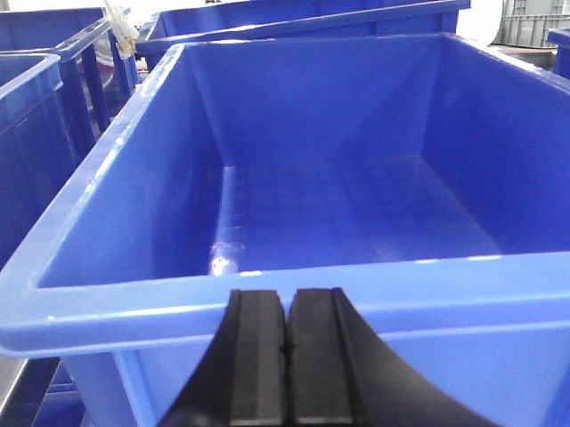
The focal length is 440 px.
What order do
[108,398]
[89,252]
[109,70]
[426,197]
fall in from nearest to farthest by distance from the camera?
[108,398]
[89,252]
[426,197]
[109,70]

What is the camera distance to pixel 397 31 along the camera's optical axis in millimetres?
638

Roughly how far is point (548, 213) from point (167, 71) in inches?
14.34

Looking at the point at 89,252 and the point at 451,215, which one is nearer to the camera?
the point at 89,252

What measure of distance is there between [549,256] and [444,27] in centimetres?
57.6

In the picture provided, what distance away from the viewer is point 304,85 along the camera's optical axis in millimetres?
579

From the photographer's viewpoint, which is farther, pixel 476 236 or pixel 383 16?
pixel 383 16

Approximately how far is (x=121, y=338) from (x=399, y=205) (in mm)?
412

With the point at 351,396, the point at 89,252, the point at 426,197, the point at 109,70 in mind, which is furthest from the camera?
the point at 109,70

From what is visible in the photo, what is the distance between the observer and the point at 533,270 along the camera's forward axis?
0.499 ft

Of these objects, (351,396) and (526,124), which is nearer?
(351,396)

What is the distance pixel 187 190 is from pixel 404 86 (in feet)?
1.068

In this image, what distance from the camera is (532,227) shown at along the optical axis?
0.387m

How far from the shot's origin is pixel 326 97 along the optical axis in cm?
58.8

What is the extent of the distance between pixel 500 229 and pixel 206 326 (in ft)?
1.225

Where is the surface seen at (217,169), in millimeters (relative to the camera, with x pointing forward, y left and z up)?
(609, 92, 41)

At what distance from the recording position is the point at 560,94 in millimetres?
349

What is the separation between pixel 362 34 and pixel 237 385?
62.4cm

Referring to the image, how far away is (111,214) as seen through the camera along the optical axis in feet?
0.791

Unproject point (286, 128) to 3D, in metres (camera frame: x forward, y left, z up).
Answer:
(0.605, -0.003, 0.097)

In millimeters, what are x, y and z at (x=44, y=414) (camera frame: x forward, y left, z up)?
(320, 173, -156)

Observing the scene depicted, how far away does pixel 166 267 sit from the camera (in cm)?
34.8

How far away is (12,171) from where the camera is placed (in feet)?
1.310
